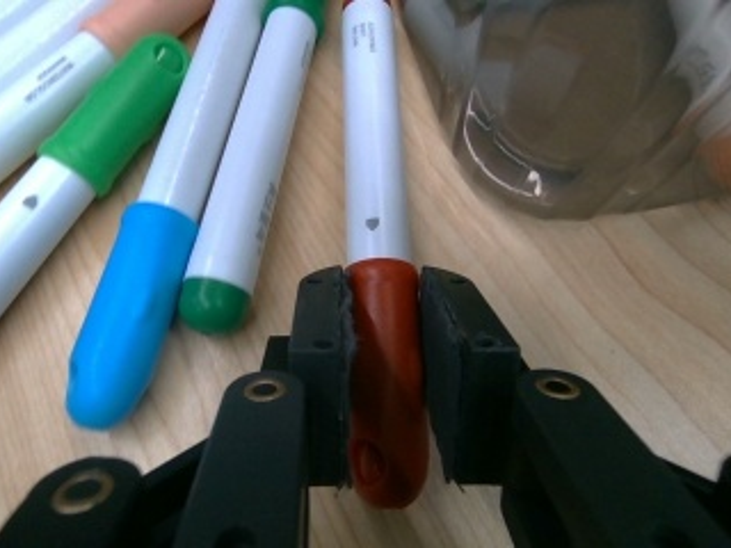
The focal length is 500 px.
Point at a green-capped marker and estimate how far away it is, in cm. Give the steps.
Position in the image: (241, 172)
Edge pixels: (223, 155), (282, 172)
Span in pixels = √((282 - 223)² + (172 - 155)²) = 61 px
Physical span ≈ 1.4 cm
Depth = focal length × physical span / span in pixels = 500 × 1.4 / 61 = 11.5 cm
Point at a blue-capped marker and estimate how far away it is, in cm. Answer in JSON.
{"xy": [149, 240], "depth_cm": 10.6}
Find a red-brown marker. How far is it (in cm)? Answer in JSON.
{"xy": [378, 245], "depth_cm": 9.5}
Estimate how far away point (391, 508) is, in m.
0.083
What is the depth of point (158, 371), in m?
0.110
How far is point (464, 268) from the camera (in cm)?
12.0
